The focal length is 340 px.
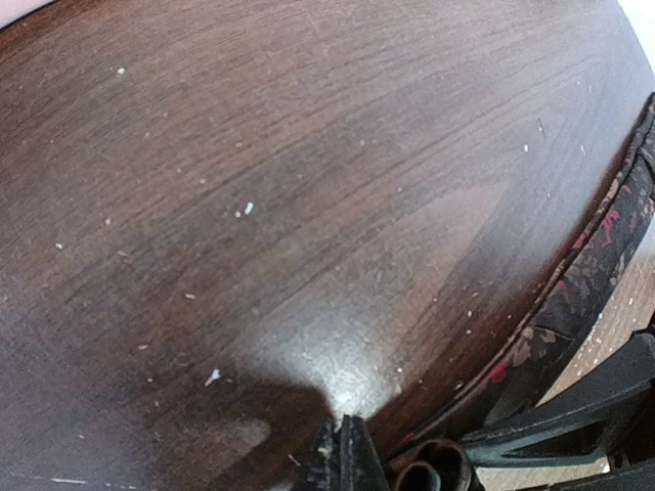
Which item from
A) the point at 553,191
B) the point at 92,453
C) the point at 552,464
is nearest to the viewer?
the point at 92,453

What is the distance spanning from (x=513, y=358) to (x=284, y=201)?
0.106 meters

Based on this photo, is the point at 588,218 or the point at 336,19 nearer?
the point at 336,19

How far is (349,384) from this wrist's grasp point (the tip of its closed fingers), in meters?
0.016

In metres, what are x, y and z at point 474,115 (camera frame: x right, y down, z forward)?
(0.057, -0.059, 0.128)

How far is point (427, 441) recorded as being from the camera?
96mm

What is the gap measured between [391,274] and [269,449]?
6.7cm

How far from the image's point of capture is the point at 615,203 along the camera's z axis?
6.69 inches

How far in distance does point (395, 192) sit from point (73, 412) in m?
0.121

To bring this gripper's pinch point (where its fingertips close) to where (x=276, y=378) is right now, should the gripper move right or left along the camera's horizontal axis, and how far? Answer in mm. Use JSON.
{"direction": "left", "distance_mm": 18}

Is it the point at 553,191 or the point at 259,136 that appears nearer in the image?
the point at 259,136

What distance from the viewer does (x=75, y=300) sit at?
0.240 feet

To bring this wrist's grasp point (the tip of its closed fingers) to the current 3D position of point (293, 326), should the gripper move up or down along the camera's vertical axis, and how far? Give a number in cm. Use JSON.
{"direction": "up", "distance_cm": 3.2}

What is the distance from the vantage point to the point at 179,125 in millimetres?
85

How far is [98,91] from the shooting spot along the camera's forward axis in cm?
7.5

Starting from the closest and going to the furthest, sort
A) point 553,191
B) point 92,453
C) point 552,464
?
point 92,453 → point 552,464 → point 553,191

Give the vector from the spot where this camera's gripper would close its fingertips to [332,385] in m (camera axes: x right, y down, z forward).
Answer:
(-0.003, -0.012, 0.007)

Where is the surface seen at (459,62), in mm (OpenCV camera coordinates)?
(53, -84, 127)

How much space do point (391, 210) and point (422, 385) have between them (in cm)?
6.2

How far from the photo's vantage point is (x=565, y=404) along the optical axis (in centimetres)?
8.8

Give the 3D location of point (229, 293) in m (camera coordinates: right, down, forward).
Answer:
(-0.029, 0.010, 0.090)

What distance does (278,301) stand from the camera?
0.095 metres

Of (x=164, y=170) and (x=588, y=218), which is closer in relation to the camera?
(x=164, y=170)

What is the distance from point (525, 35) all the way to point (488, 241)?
13.6 cm

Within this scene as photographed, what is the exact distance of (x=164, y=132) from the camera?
84 mm

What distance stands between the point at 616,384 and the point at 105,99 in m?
0.178

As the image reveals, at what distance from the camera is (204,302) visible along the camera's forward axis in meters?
0.087
